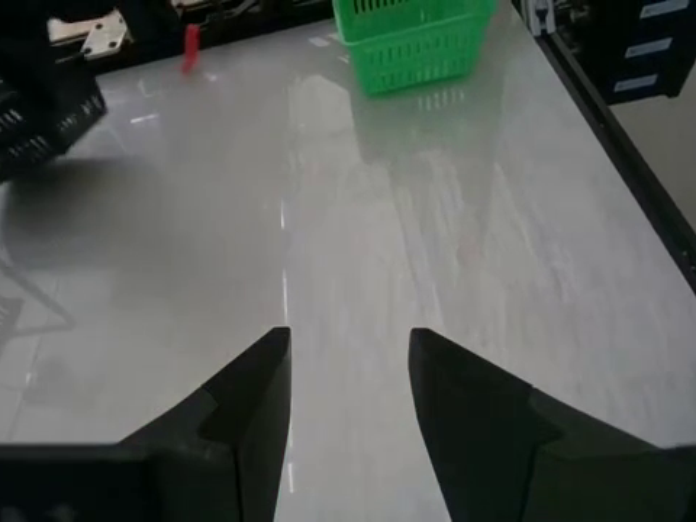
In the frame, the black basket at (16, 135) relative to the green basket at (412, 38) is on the left.
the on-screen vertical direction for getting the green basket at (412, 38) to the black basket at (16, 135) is down
